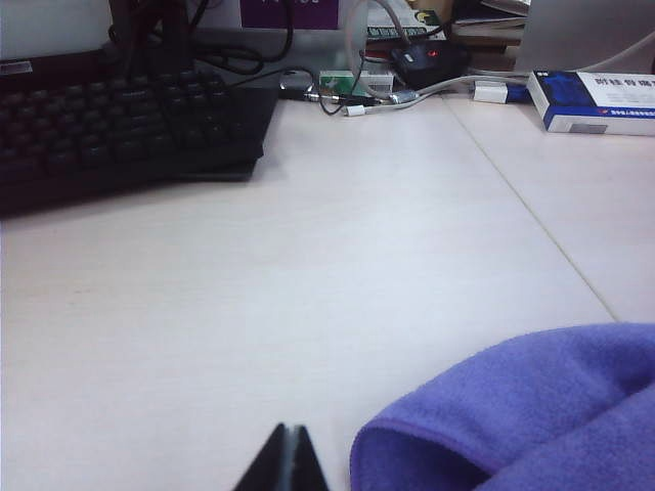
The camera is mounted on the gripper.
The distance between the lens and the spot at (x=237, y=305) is 0.29 m.
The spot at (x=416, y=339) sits 0.27 m from the camera.
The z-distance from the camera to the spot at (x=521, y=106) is 0.58 m.
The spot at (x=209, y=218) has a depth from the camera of 0.36 m.
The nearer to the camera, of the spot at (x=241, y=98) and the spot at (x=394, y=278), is the spot at (x=394, y=278).
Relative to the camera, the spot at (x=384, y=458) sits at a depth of 0.21 m.
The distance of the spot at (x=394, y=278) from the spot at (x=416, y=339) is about 0.05 m.
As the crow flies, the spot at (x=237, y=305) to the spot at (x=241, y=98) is 0.32 m.
